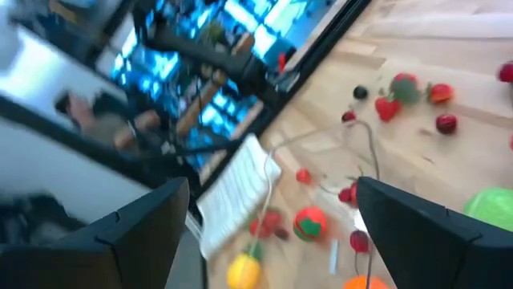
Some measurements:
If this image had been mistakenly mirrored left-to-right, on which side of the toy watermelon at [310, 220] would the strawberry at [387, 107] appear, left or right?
Left.
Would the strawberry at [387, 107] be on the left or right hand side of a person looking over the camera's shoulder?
Right.
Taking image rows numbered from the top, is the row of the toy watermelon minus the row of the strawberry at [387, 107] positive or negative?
Positive.
